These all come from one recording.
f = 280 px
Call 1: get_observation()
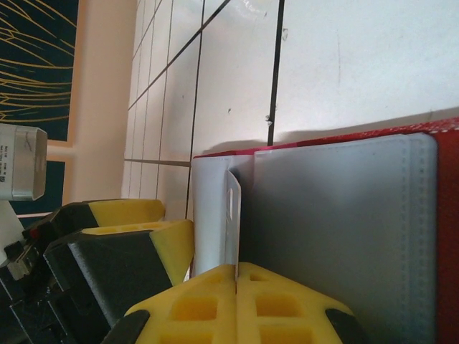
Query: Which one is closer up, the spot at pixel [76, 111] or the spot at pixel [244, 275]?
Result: spot at pixel [244, 275]
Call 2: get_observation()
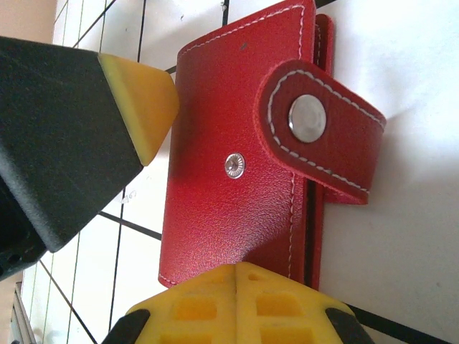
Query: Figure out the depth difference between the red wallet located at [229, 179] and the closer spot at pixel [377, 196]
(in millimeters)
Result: 23
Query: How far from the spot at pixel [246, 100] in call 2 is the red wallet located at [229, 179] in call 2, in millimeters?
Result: 28
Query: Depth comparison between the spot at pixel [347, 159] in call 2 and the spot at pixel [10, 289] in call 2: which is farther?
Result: spot at pixel [10, 289] in call 2
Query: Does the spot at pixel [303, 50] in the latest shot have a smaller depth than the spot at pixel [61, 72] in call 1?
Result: yes
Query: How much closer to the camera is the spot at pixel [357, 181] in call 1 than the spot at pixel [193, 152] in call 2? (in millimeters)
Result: 47
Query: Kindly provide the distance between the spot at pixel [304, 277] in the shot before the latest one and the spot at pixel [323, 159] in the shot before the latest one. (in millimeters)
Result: 36
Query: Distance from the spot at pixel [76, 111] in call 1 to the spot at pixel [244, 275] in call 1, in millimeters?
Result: 622
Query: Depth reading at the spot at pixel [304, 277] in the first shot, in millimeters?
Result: 86
